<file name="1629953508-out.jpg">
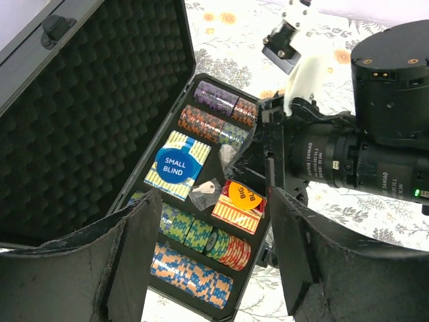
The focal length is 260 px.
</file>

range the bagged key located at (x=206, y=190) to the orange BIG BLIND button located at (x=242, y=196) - 0.053 m.
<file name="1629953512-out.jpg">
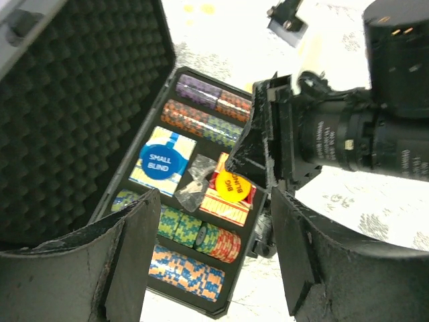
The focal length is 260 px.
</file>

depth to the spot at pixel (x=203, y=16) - 0.544 m.
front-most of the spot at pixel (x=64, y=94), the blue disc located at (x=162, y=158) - The spot at pixel (x=64, y=94).
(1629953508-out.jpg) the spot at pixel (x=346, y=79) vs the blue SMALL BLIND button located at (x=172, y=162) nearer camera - The blue SMALL BLIND button located at (x=172, y=162).
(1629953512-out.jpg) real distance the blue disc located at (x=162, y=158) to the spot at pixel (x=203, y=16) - 0.352 m.
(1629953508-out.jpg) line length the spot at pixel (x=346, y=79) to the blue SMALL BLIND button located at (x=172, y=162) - 0.411 m.
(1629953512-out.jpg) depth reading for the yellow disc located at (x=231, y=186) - 0.363 m.
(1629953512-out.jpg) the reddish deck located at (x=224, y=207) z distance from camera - 0.368 m.
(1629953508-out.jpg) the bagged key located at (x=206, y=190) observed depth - 0.377 m.
